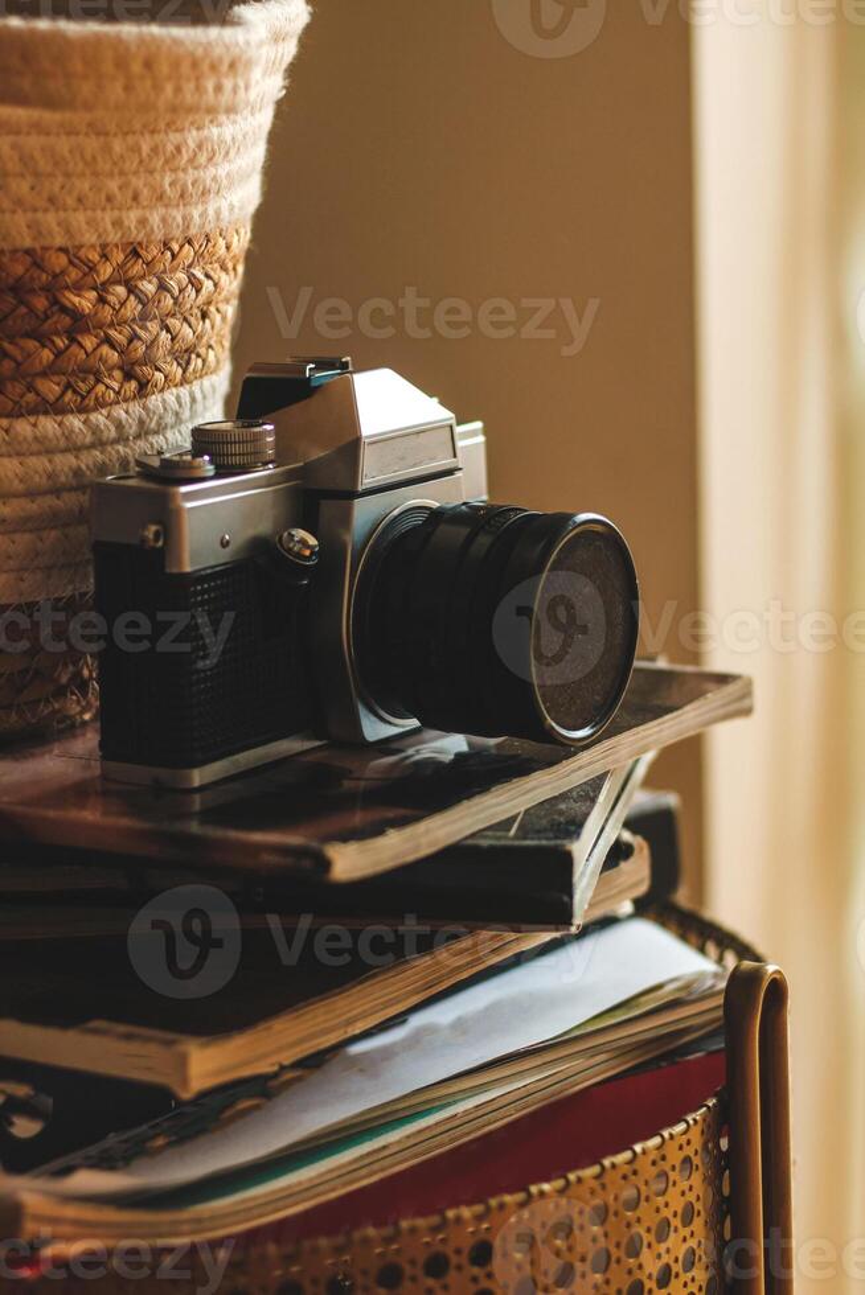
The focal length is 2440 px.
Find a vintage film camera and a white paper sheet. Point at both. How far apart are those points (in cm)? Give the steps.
Vintage film camera: at (343, 586), depth ≈ 60.3 cm
White paper sheet: at (425, 1049), depth ≈ 61.1 cm
Difference across the image ≈ 11.8 cm
Depth difference = 61.1 - 60.3 = 0.8 cm
Total distance = sqrt(difference across the image^2 + depth difference^2) = sqrt(11.8^2 + 0.8^2) = 11.8 cm
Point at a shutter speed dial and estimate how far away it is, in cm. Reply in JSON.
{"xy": [236, 444], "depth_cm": 59.5}
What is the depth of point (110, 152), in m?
0.578
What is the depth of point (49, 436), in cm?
59.9
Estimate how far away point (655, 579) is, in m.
0.846
